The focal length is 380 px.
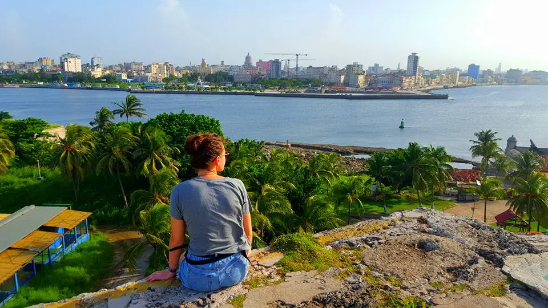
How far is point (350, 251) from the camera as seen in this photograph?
17.9 feet

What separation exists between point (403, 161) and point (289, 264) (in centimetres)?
2316

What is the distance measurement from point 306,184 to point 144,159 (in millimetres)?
7640

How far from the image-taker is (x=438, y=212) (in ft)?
25.0

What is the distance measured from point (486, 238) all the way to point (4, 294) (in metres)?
13.0

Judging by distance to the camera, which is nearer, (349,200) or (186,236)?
(186,236)

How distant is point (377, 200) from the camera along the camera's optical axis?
1016 inches

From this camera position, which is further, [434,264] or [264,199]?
[264,199]

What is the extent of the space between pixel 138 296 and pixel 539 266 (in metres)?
5.08

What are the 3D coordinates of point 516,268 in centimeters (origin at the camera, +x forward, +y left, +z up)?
(501, -319, -151)

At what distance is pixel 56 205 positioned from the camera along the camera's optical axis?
18.4 metres

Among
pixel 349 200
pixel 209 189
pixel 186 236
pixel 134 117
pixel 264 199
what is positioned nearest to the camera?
pixel 209 189

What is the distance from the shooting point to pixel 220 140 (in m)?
3.51

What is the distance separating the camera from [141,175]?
20.6 meters

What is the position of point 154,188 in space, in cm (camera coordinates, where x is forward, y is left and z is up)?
(1284, 403, -116)

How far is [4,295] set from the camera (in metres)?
11.4

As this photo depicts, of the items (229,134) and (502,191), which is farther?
(229,134)

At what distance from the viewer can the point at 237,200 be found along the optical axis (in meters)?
3.63

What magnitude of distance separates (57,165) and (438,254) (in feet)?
63.8

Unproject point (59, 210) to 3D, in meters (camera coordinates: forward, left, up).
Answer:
(15.68, 8.82, -2.31)

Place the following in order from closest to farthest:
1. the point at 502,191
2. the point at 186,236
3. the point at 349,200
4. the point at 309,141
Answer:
the point at 186,236 < the point at 349,200 < the point at 502,191 < the point at 309,141

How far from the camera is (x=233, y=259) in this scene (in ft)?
12.6

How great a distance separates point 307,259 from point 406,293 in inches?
49.5
